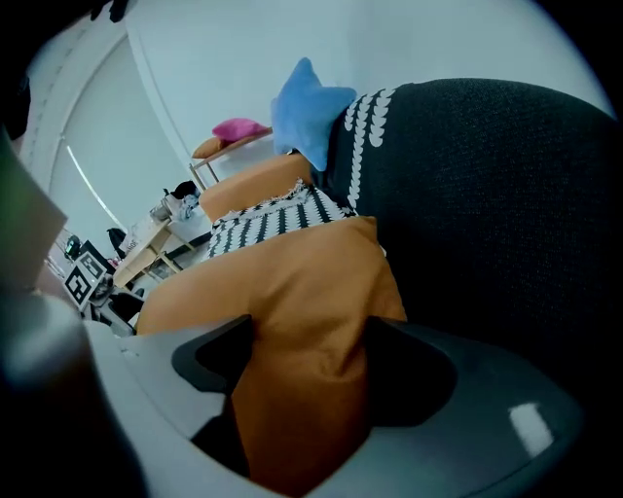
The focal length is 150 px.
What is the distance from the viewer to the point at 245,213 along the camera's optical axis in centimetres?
52.8

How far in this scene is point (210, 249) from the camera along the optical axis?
43.9 centimetres

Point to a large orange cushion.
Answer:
[291, 291]

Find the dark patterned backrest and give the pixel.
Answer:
(487, 194)

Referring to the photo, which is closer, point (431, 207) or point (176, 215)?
point (431, 207)

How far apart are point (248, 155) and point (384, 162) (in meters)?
1.09

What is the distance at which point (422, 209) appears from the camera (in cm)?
16.3

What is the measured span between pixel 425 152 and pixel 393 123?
0.08 meters

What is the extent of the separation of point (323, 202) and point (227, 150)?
71.3 centimetres

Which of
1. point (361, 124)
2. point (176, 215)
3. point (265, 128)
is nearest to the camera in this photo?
point (361, 124)

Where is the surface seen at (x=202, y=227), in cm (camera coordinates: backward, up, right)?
(-144.6, 21.7, -124.5)

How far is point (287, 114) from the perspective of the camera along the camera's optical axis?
33.3cm

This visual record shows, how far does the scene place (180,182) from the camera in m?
1.02

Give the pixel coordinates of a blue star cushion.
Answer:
[306, 106]

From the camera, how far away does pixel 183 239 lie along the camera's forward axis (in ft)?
4.87

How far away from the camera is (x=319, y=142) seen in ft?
1.22

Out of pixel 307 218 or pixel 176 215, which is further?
pixel 176 215

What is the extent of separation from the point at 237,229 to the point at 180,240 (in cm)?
171.1

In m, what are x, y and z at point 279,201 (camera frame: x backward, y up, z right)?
(-0.530, 0.166, -0.121)

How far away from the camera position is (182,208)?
47.58 inches
